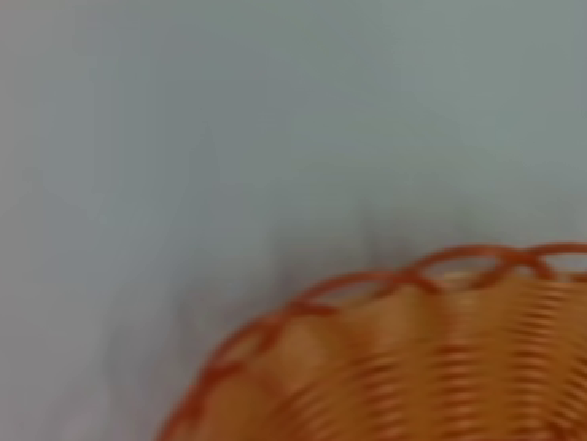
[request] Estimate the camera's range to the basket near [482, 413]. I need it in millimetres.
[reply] approx. 250 millimetres
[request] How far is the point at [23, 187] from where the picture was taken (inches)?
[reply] approx. 10 inches
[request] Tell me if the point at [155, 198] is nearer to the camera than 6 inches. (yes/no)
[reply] no
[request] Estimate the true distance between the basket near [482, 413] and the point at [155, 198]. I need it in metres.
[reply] approx. 0.10 metres
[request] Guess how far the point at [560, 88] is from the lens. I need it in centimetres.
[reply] approx. 28 centimetres
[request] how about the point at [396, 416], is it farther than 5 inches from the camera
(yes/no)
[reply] yes
